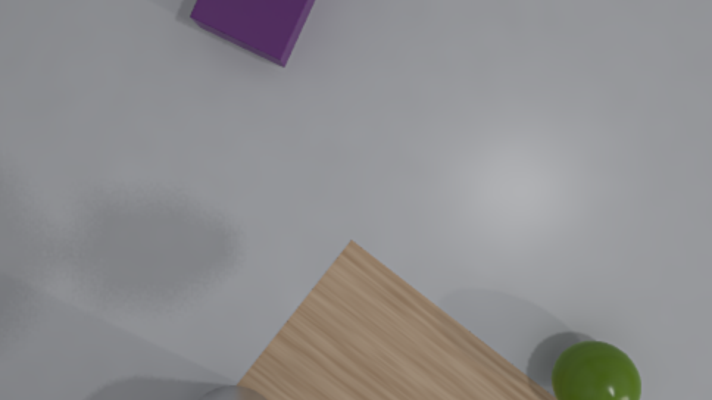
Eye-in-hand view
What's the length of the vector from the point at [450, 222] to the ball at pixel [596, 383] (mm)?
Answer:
106 mm
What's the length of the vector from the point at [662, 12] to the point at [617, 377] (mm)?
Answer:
189 mm
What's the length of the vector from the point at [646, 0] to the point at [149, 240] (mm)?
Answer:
291 mm
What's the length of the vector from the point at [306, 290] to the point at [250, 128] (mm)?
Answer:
92 mm
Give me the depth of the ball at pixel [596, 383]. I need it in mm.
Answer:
303 mm
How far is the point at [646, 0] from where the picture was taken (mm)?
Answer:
331 mm
